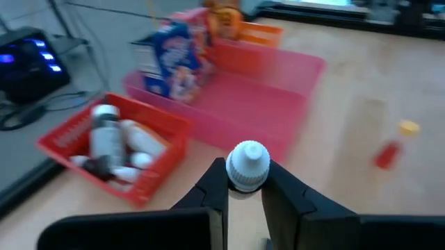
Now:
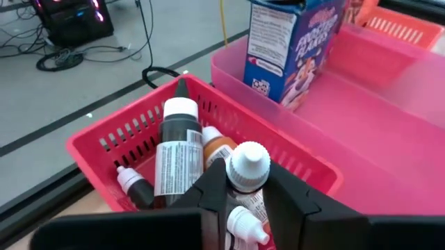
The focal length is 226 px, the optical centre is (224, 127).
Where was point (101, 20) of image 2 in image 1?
[56, 71]
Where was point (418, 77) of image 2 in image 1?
[264, 62]
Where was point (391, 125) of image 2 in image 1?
[257, 95]
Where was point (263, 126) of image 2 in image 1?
[153, 110]
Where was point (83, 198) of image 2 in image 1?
[54, 181]
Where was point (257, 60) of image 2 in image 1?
[148, 74]
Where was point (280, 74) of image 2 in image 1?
[162, 79]
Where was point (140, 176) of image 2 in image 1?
[88, 157]
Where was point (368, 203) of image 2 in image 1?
[220, 137]
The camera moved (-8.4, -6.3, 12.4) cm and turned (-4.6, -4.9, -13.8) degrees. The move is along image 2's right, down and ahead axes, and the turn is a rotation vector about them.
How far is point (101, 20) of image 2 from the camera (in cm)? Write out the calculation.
Match in image 1: (56, 71)
Lens distortion: small
With the camera's turn undone = (56, 71) rotated by (4.6, 4.9, 13.8) degrees = (99, 19)
Parallax in x = 99 - 101 = -2 px, too small to triangulate
Estimated depth ≈ 191.8 cm
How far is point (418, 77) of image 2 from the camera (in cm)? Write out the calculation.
Match in image 1: (264, 62)
Lens distortion: small
With the camera's turn undone = (264, 62) rotated by (4.6, 4.9, 13.8) degrees = (303, 55)
Parallax in x = 303 - 418 = -115 px
Pixels from centre = 303 - 224 = 79 px
Depth = (focal length · move right - pixels from centre · move ahead) / parallax = (226 · (-8.4) - 79 · 12.4) / (-115) = (-1898.4 - 979.6) / (-115) = -2878 / (-115) = 25.0 cm
